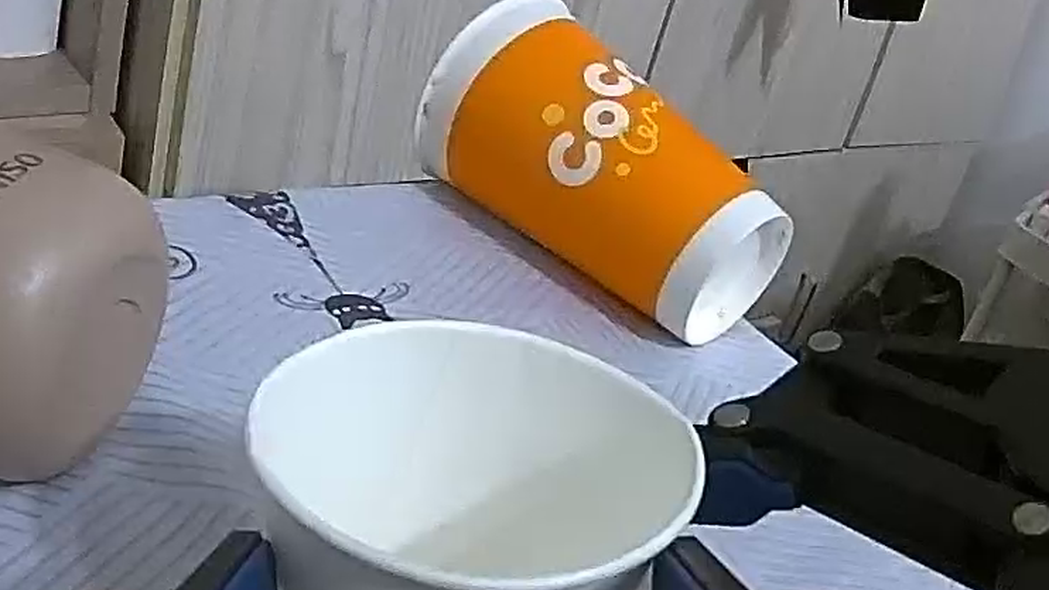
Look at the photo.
Find the orange cup and give the pixel.
(598, 181)
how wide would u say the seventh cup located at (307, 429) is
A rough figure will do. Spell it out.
not in view
